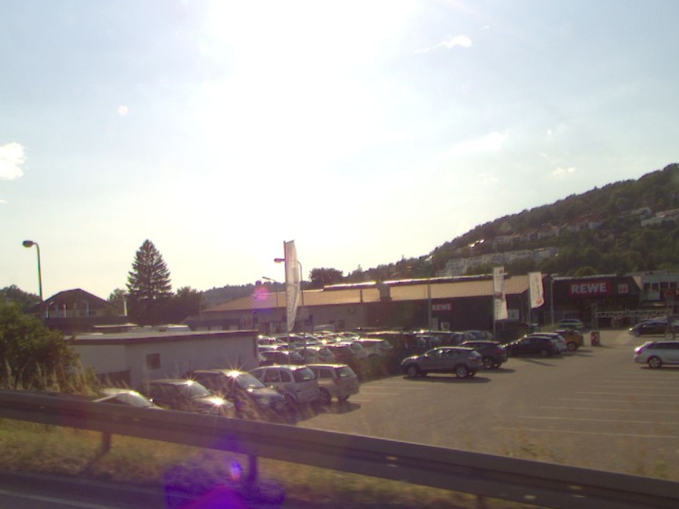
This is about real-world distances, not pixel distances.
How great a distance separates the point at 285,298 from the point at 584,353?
3388 centimetres

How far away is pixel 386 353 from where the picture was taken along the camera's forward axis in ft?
137

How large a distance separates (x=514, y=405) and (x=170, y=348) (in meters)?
13.2

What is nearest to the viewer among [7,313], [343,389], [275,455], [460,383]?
[275,455]

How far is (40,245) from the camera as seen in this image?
2216 cm

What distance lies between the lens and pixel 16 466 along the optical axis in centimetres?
660

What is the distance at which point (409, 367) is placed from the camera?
38874 millimetres

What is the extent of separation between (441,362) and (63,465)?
32722mm

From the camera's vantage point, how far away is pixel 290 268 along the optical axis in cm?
3298

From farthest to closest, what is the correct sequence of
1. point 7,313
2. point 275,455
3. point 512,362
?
1. point 512,362
2. point 7,313
3. point 275,455

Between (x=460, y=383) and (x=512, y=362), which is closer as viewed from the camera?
(x=460, y=383)

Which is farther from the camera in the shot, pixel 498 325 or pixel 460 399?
pixel 498 325

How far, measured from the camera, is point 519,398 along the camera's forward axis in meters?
29.1

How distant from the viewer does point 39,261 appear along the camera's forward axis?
21.8 metres

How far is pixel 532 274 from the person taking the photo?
66.5 m

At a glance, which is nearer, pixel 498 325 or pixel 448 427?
pixel 448 427

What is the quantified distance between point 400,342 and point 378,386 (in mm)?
7967

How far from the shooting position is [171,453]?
7.39 meters

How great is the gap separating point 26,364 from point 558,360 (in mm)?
44940

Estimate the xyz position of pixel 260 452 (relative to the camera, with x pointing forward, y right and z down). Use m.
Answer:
(5.94, -0.68, 1.65)

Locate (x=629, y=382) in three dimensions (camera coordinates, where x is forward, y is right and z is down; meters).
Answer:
(34.48, 13.39, 5.86)

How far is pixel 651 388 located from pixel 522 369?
41.9 ft

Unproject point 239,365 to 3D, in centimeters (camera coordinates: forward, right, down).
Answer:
(2951, -428, 454)
